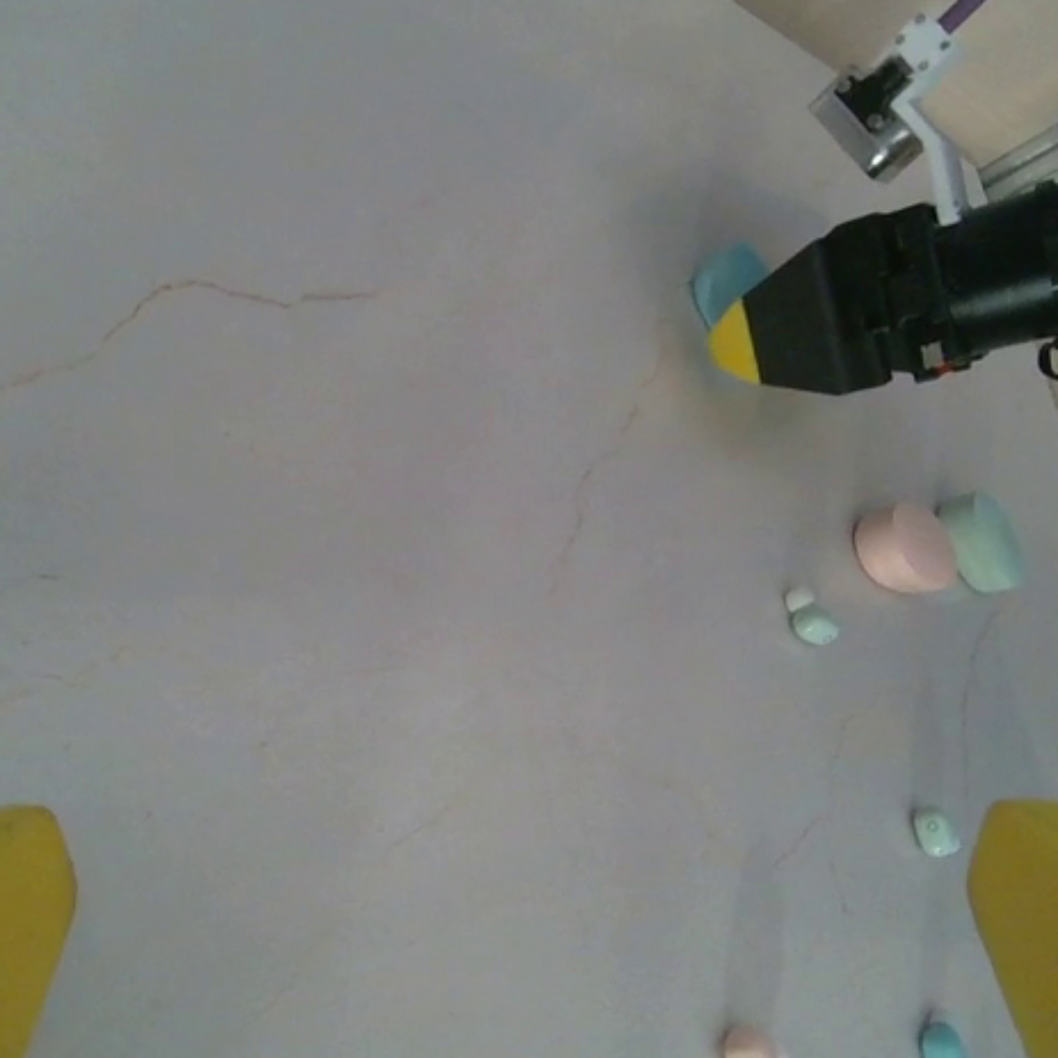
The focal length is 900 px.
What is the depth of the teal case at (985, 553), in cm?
50.8
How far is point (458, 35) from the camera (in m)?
0.370
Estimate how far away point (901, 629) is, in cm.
44.6
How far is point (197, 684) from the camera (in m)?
0.223
